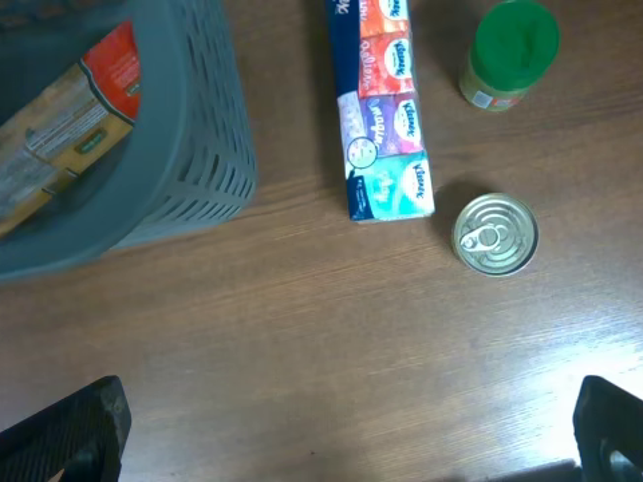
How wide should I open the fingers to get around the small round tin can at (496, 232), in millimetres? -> 75 millimetres
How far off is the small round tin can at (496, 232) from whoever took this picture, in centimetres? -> 39.5 centimetres
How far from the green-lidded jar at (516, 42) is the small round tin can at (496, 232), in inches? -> 6.3 inches
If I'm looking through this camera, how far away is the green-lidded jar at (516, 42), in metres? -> 0.346 metres
